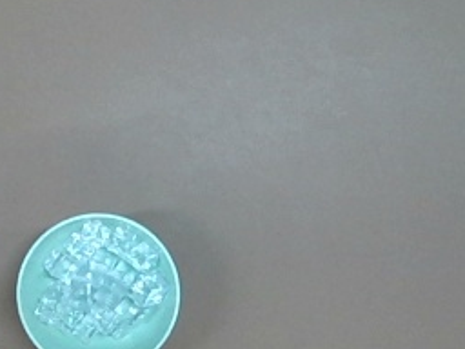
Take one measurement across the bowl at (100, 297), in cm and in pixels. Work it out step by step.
Physical size: about 14.1 cm
Edges: (15, 294), (180, 294)
Size in pixels = 180 - 15 = 165 px
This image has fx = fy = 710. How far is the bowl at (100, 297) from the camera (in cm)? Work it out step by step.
Distance = focal length * physical size / size in pixels = 710 * 14.1 / 165 = 60.7 cm
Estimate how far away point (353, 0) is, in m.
0.609
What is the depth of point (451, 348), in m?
0.647
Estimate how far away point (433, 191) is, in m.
0.630
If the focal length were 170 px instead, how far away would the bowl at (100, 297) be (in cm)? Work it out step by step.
Distance = focal length * physical size / size in pixels = 170 * 14.1 / 165 = 14.5 cm
